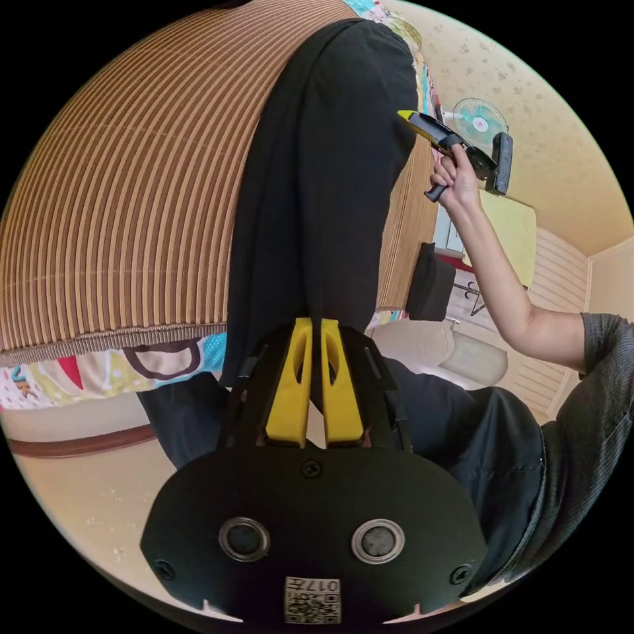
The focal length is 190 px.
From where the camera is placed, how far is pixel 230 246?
7.56 inches

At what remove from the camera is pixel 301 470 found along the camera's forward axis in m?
0.045

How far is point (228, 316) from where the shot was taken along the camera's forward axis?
0.685 ft

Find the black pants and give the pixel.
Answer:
(317, 185)
